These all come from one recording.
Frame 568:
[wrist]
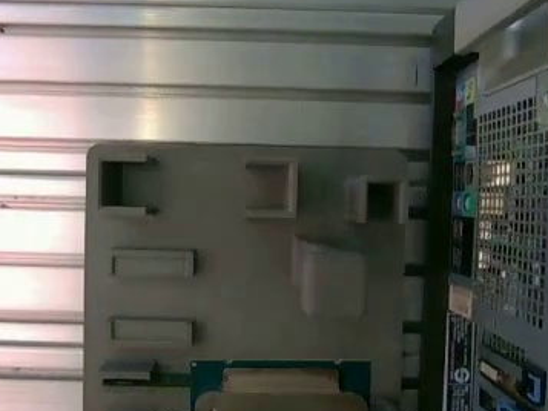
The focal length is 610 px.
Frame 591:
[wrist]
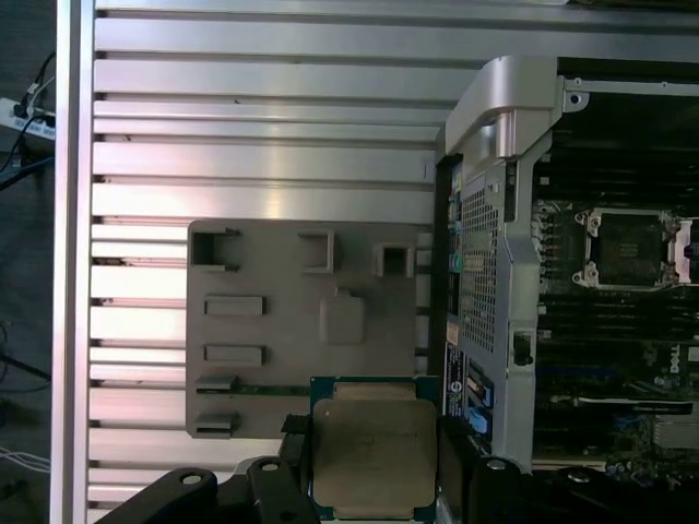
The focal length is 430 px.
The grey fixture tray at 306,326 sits 408 millimetres from the camera.
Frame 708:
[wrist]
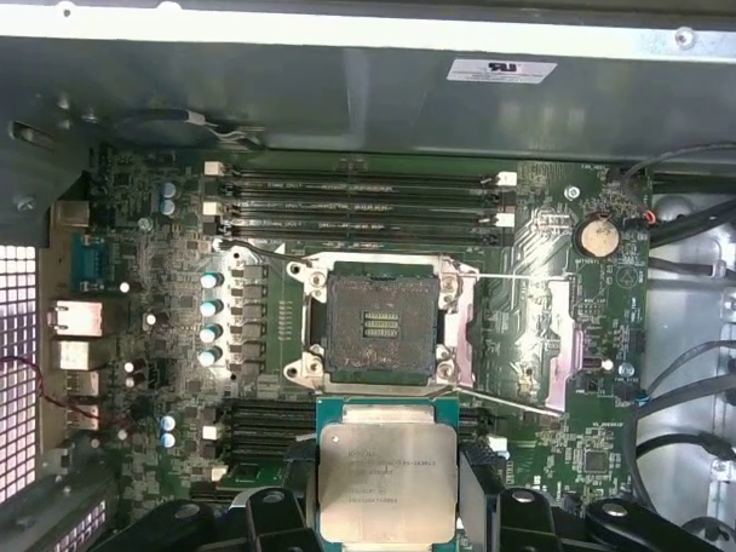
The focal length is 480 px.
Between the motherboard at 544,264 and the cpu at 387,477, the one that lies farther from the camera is the motherboard.
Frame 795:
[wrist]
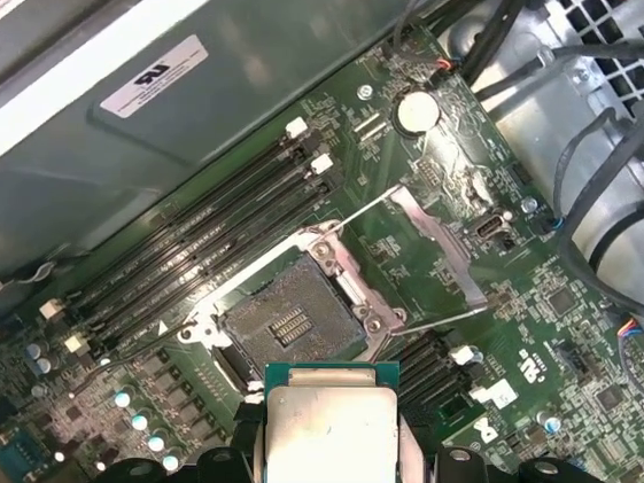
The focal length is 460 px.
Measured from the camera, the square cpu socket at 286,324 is 234 millimetres away.
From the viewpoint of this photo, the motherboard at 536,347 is 241 millimetres away.
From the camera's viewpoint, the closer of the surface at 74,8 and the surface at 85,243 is the surface at 74,8.
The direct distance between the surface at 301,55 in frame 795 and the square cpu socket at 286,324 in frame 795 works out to 128 millimetres.
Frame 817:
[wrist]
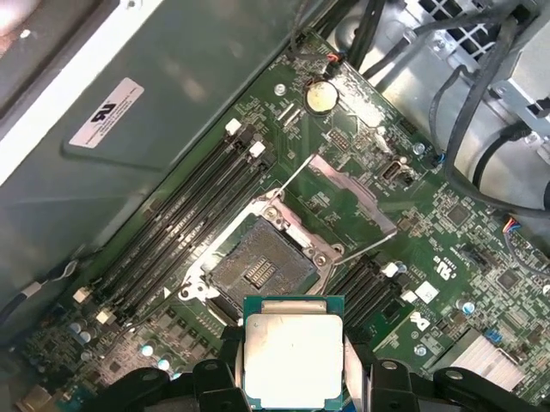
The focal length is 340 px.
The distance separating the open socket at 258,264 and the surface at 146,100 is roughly 133 millimetres.
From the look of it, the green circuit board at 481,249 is 235 millimetres from the camera.
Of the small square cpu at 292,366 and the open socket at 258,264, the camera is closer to the small square cpu.
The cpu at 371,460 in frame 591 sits 143 millimetres from the camera.
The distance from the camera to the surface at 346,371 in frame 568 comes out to 154 millimetres.
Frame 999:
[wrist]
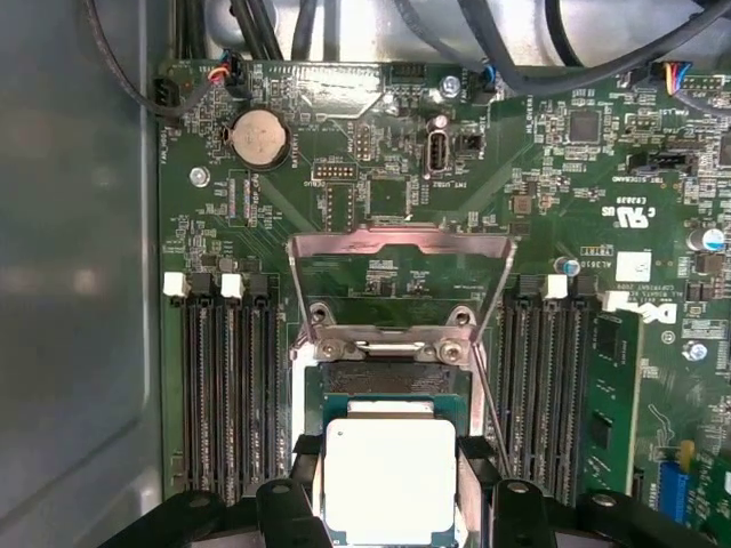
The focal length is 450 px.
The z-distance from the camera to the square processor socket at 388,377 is 158 millimetres.
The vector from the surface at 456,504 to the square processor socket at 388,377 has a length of 46 millimetres.
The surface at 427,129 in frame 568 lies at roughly 424 millimetres from the camera.
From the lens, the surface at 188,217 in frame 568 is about 409 millimetres away.
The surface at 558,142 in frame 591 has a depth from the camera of 387 millimetres.
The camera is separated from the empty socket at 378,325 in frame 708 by 258 millimetres.
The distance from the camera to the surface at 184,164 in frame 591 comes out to 413 millimetres.
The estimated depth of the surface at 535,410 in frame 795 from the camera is 243 millimetres.
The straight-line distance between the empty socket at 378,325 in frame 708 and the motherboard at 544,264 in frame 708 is 96 millimetres.
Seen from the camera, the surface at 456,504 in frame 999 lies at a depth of 144 millimetres.
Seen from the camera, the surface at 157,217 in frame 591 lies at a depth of 415 millimetres.
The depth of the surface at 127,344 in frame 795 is 234 millimetres.
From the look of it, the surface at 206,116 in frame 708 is 214 millimetres from the camera.
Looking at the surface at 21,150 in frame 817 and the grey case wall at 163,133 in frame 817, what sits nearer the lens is the surface at 21,150 in frame 817.
